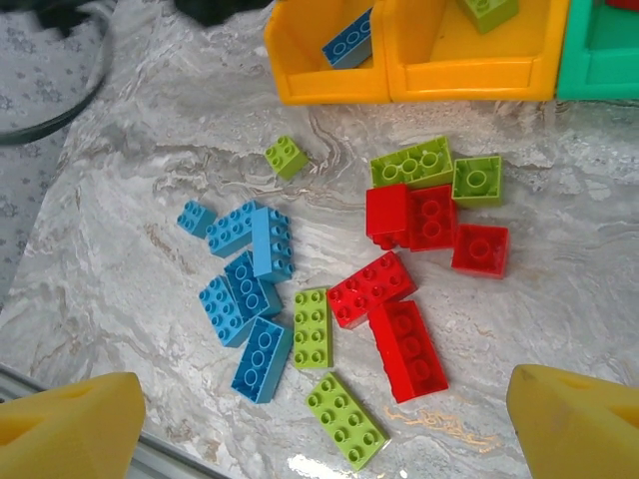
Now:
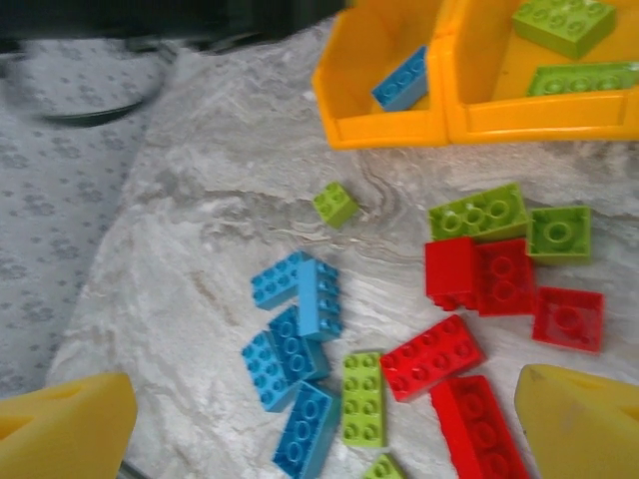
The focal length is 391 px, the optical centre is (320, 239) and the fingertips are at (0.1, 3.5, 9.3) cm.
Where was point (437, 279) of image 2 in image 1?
[377, 221]
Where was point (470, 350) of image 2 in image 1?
[403, 280]
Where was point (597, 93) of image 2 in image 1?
[512, 58]
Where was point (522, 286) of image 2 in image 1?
[446, 225]
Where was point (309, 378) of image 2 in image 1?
[263, 314]
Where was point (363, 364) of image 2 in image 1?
[312, 299]
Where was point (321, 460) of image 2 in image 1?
[275, 383]
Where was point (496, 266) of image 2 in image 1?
[426, 209]
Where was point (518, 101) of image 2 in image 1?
[449, 63]
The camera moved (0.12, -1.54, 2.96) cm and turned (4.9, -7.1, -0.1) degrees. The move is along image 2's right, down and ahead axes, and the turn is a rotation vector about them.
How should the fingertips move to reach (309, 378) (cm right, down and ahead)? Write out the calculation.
In image 1: (263, 314)
Lens distortion: small
Corrected for the turn = (263, 314) rotated by (-4.9, 7.1, 0.1) degrees = (311, 348)
Disparity in y = 348 - 378 = -30 px
Pixels from centre = 348 - 239 = 109 px
Depth = (focal length · move down - pixels from centre · move ahead) / disparity = (391 · (-1.54) - 109 · 2.96) / (-30) = (-602.14 - 322.64) / (-30) = -924.78 / (-30) = 30.8 cm
Right of the camera = (x - centre x) · depth / focal length = (309 - 320) · 30.8 / 391 = -0.9 cm
Down from the camera = (y - centre y) · depth / focal length = (378 - 239) · 30.8 / 391 = 10.9 cm
From the fingertips = (right, down, depth) - fingertips = (-0.9, 10.9, 30.8) - (0.1, 3.5, 9.3) = (-1.0, 7.4, 21.5) cm
Between the fingers? no
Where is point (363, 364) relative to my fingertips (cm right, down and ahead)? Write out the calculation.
In image 1: (312, 299)
Lens distortion: small
Corrected for the turn = (312, 299) rotated by (-4.9, 7.1, 0.1) degrees = (361, 334)
Disparity in y = 334 - 364 = -30 px
Pixels from centre = 334 - 239 = 95 px
Depth = (focal length · move down - pixels from centre · move ahead) / disparity = (391 · (-1.54) - 95 · 2.96) / (-30) = (-602.14 - 281.2) / (-30) = -883.34 / (-30) = 29.4 cm
Right of the camera = (x - centre x) · depth / focal length = (363 - 320) · 29.4 / 391 = 3.2 cm
Down from the camera = (y - centre y) · depth / focal length = (364 - 239) · 29.4 / 391 = 9.4 cm
From the fingertips = (right, down, depth) - fingertips = (3.2, 9.4, 29.4) - (0.1, 3.5, 9.3) = (3.1, 5.9, 20.1) cm
Between the fingers? no
